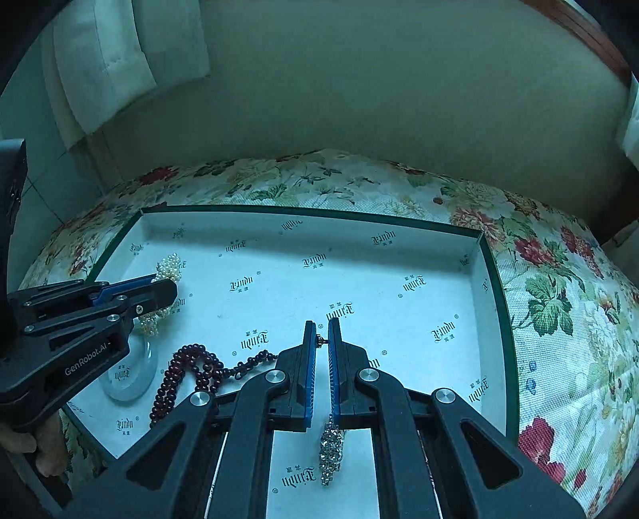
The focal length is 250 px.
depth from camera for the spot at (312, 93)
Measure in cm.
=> 31.2 cm.
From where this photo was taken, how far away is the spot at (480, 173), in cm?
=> 34.7 cm.
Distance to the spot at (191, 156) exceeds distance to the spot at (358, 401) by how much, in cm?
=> 31.7 cm.
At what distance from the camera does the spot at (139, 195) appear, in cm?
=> 34.0 cm.
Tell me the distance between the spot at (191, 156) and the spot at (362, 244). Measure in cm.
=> 39.6 cm.
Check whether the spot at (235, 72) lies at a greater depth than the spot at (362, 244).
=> Yes.
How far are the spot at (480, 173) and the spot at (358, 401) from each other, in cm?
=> 44.0 cm.
